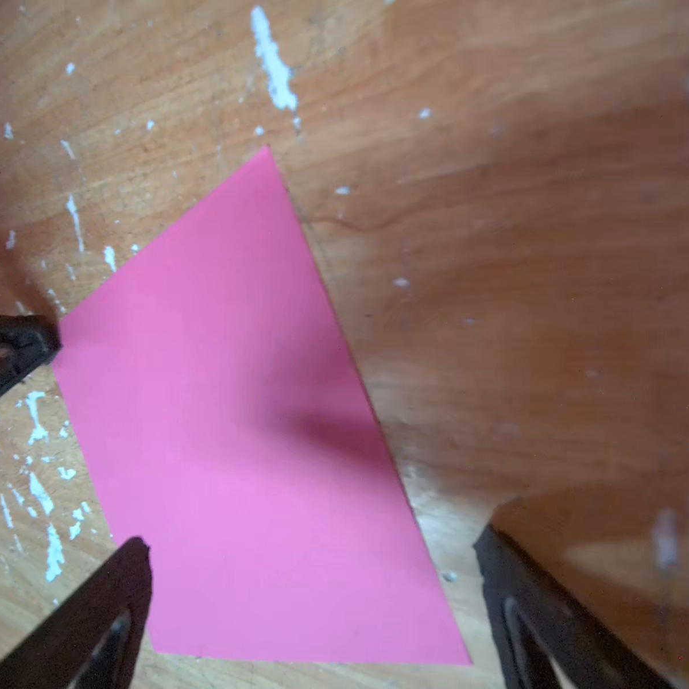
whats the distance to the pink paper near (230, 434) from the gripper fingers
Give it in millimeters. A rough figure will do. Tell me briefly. The pink paper lies roughly 53mm from the fingertips.
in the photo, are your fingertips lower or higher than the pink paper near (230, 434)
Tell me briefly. In the photo, the fingertips appear lower than the pink paper near (230, 434).
